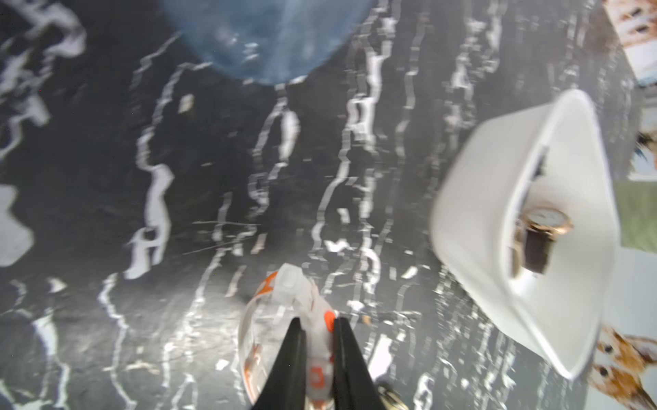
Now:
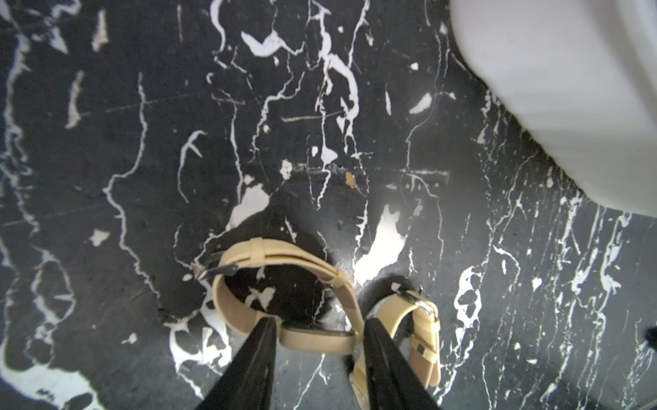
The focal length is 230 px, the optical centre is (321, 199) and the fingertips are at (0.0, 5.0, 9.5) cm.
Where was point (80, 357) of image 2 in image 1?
out of view
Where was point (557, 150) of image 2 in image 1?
[474, 296]
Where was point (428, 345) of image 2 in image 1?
out of view
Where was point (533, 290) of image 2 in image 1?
[463, 388]
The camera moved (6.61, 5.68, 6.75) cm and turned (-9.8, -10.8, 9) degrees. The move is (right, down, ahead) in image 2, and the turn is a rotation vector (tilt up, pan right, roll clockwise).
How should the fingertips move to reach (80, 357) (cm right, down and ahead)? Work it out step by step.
In image 1: out of view, so can't triangulate
Estimated depth ~ 8.9 cm
Right of the camera ~ -9.4 cm
Down from the camera ~ 5.8 cm
Offset = (right, down, depth) - fingertips = (-9.4, 5.8, 8.9) - (0.0, 5.0, 9.5) = (-9.4, 0.8, -0.6) cm
Between the fingers? no
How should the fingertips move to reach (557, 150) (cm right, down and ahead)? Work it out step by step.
In image 1: (474, 296)
Lens distortion: small, but non-square pixels can throw off triangulation
Estimated depth ~ 13.6 cm
Right of the camera ~ 14.0 cm
Down from the camera ~ -2.7 cm
Offset = (right, down, depth) - fingertips = (14.0, -2.7, 13.6) - (0.0, 5.0, 9.5) = (14.0, -7.7, 4.1) cm
Between the fingers? no
